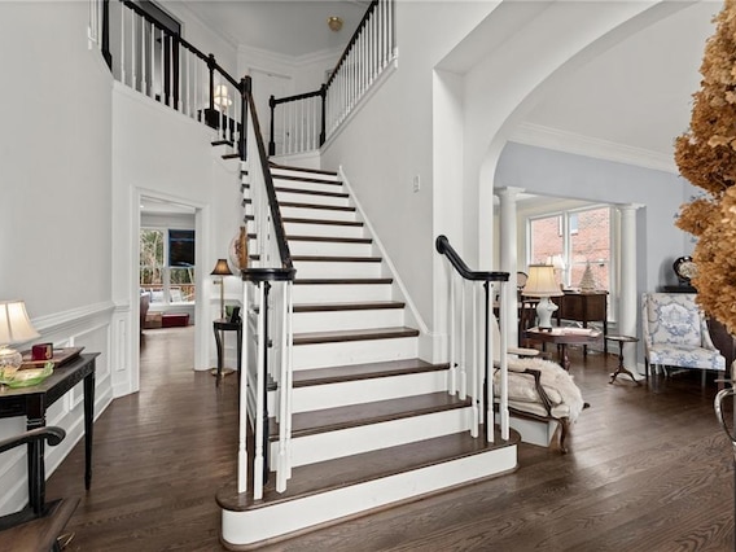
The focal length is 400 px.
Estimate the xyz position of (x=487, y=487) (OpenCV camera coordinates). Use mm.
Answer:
(678, 1197, 2229)

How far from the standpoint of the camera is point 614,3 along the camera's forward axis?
6.16 feet

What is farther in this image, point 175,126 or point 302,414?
point 175,126

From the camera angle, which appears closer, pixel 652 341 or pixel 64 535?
pixel 64 535

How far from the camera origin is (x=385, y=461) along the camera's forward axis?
2.17 meters

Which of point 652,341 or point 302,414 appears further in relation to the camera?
point 652,341

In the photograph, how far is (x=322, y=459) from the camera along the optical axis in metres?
2.19

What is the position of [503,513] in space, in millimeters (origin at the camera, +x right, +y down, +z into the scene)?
(687, 1206, 1998)

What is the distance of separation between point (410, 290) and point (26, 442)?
243 cm

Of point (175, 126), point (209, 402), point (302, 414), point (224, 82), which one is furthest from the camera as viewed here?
point (224, 82)

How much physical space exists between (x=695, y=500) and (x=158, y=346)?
23.4 feet

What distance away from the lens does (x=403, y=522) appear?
1.93 metres

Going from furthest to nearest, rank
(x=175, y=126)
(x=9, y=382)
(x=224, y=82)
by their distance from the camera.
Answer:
(x=224, y=82), (x=175, y=126), (x=9, y=382)

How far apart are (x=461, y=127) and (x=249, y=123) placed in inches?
88.4

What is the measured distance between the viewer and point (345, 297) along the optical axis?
344 centimetres

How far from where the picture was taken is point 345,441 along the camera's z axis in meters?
2.24

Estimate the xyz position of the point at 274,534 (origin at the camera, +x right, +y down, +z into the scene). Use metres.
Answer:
(-0.43, 1.17, 1.82)

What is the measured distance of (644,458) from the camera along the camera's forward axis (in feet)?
8.57

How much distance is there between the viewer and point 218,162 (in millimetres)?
5103

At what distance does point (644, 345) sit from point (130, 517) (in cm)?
527

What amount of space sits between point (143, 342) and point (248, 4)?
592cm

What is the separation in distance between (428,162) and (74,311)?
9.24ft

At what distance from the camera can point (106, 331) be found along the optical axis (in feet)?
12.5
